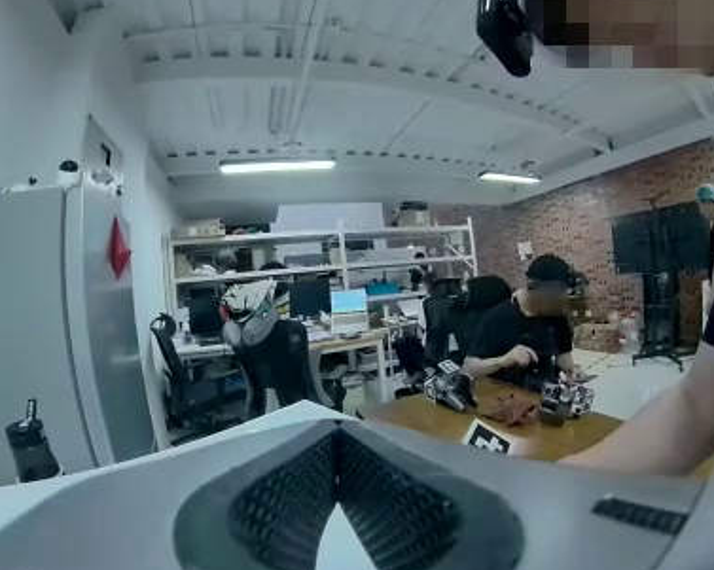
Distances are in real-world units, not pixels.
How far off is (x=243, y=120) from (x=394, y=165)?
6.949 ft

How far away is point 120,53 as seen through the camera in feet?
3.66

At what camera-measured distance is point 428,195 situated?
425.6 cm

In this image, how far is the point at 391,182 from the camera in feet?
13.32

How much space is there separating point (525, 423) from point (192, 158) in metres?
3.83

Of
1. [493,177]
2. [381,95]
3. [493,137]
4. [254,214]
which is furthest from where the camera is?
[254,214]

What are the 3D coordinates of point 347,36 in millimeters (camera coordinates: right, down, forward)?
(-37, -1754, 1647)

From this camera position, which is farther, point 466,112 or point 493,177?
point 493,177

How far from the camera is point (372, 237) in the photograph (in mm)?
3800

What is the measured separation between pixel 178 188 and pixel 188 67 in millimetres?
2050

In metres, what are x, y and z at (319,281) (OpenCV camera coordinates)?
(-0.389, -0.040, 2.925)

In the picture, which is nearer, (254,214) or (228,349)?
(228,349)

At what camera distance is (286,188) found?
3623 millimetres

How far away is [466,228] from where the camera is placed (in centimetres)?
395.2

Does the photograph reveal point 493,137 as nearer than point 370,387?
No

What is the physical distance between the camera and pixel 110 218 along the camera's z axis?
66.3 centimetres

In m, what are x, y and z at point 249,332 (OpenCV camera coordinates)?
(-0.510, 0.227, 1.289)

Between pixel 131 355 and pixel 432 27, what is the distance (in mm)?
2565

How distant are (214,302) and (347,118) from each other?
237.5cm

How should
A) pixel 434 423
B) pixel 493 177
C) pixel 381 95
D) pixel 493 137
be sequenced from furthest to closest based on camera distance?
pixel 493 177 > pixel 493 137 > pixel 381 95 > pixel 434 423

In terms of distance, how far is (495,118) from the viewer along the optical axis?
2.83m

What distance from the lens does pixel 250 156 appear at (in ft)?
10.56

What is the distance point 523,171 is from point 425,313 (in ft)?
9.38
